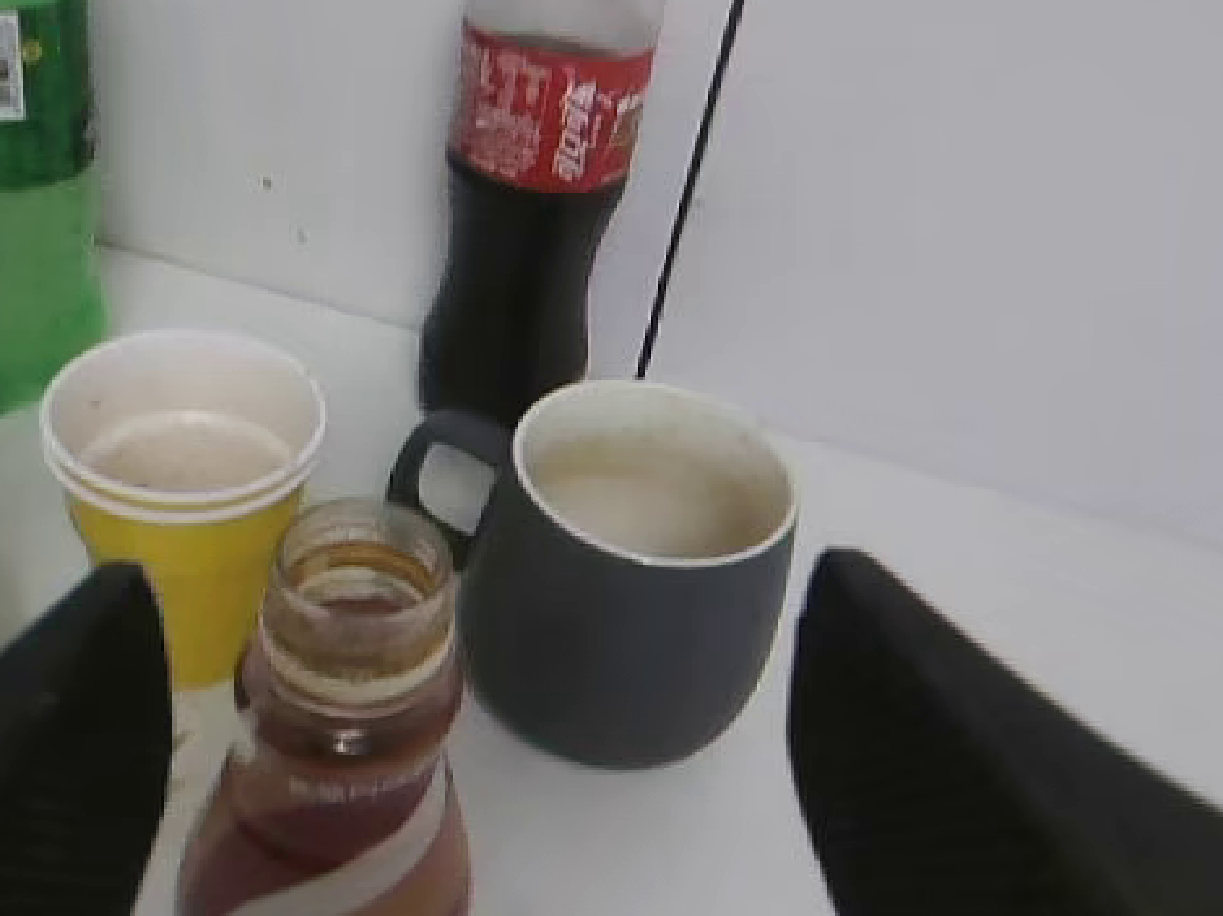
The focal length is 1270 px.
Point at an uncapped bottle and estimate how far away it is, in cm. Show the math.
Location: (329, 862)
Opposite edges: (217, 783), (454, 783)
Size in pixels = 454 − 217 = 237 px
Physical size ≈ 4.0 cm
Depth = focal length × physical size ÷ size in pixels = 1270 × 4.0 ÷ 237 = 21.4 cm
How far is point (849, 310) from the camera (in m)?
0.46
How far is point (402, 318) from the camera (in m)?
0.51
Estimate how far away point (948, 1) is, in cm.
39.3
